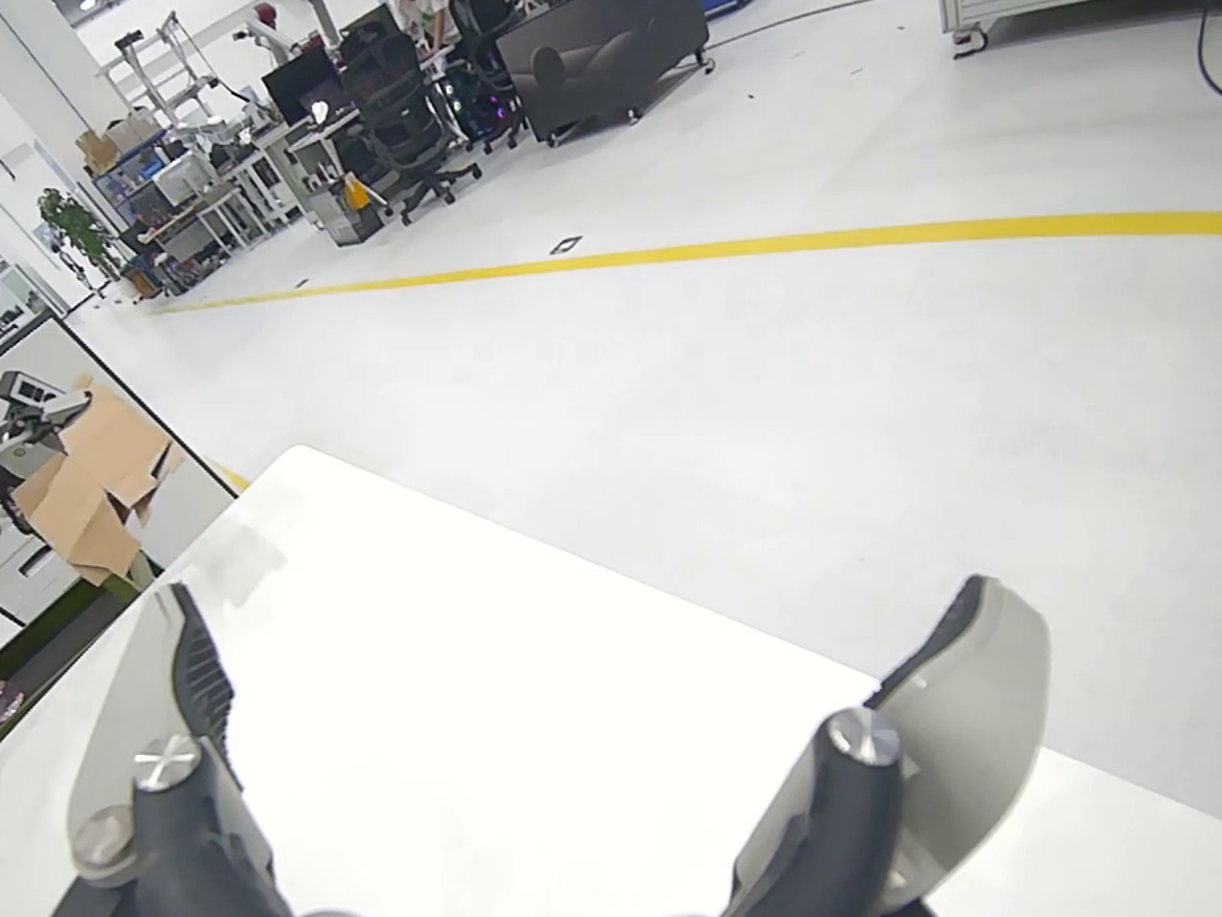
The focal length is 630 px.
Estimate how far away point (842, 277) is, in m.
1.654
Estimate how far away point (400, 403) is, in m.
2.260
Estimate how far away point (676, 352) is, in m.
1.759
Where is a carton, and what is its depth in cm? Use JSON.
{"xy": [79, 502], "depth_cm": 62.1}
